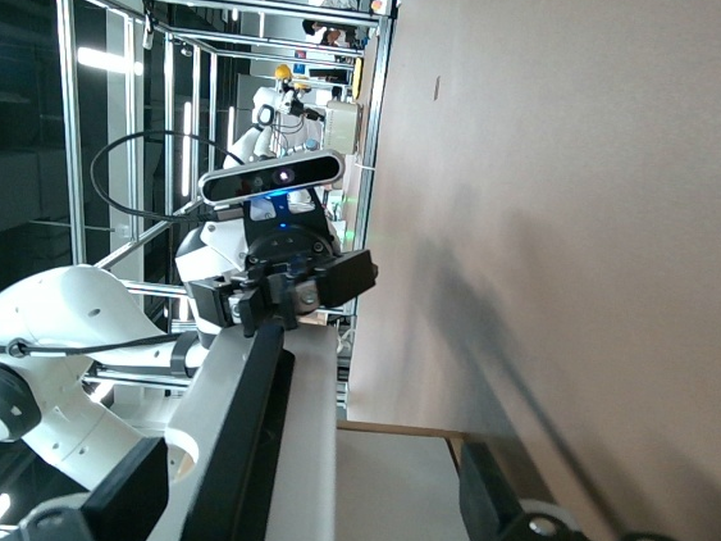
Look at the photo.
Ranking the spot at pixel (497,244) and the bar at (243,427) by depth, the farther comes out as the spot at pixel (497,244).
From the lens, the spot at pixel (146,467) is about 5 inches away.
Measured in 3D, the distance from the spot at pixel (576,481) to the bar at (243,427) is 6 inches.
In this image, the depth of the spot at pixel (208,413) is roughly 10 inches.
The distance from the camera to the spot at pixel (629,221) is 8 inches.
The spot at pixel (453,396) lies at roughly 17 inches from the camera.
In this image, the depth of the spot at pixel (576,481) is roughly 9 inches.
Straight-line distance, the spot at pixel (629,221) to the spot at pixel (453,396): 11 inches.
